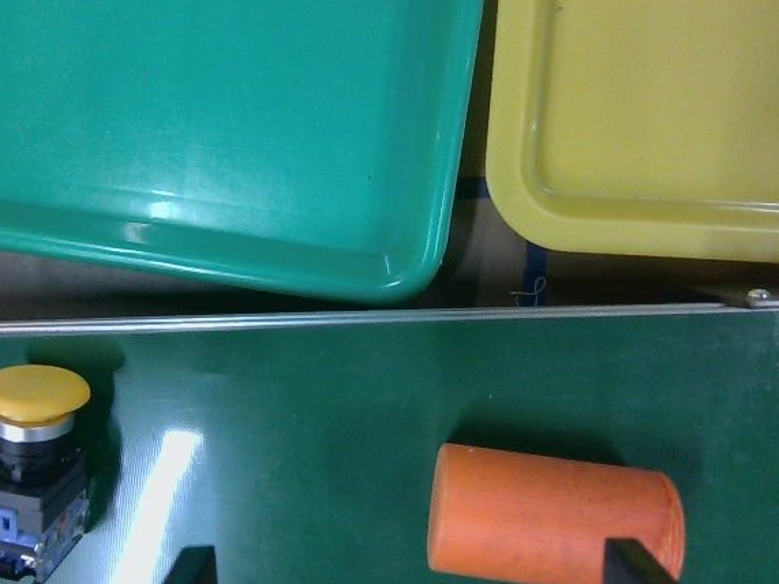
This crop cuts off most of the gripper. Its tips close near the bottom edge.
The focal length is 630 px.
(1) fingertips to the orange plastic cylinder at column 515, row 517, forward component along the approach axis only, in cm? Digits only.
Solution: 5.9
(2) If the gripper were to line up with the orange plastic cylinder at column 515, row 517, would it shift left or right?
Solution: right
